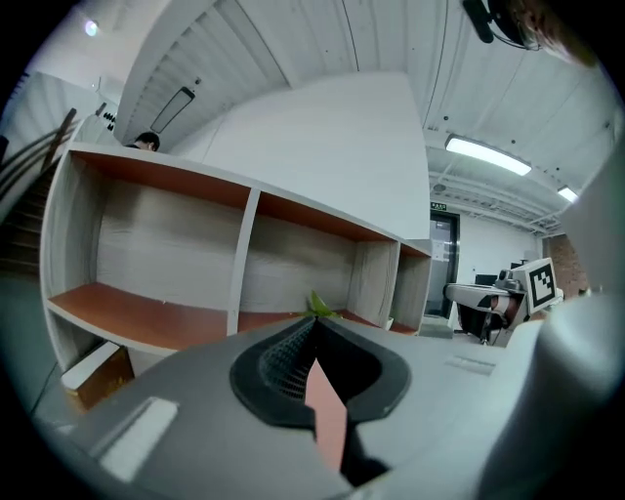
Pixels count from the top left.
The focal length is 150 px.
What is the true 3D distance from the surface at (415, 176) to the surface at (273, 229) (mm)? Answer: 673 millimeters
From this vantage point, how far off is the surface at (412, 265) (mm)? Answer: 490 millimeters
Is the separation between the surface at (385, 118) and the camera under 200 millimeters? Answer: no
